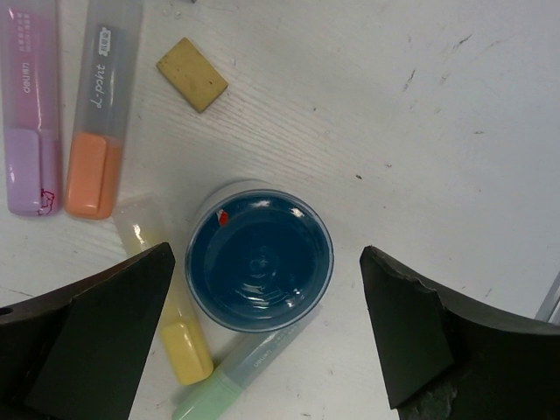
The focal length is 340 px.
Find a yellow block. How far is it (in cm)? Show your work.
Pixel: (184, 66)
Endpoints: (177, 89), (207, 61)
Size in the image = √((207 - 177)² + (89 - 61)²) = 41 px
Real size ≈ 2.1 cm
Distance from the camera = focal length · real size / size in the image = 340 · 2.1 / 41 = 17.4 cm
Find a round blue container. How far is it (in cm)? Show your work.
Pixel: (259, 262)
Endpoints: (233, 329), (285, 193)
Size in the image = √((285 - 233)² + (329 - 193)²) = 146 px
Real size ≈ 6.3 cm
Distance from the camera = focal length · real size / size in the image = 340 · 6.3 / 146 = 14.7 cm
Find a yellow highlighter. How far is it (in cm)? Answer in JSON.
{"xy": [138, 222], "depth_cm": 19.9}
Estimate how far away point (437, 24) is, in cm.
21.3
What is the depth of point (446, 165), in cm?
23.3
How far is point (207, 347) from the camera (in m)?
0.21
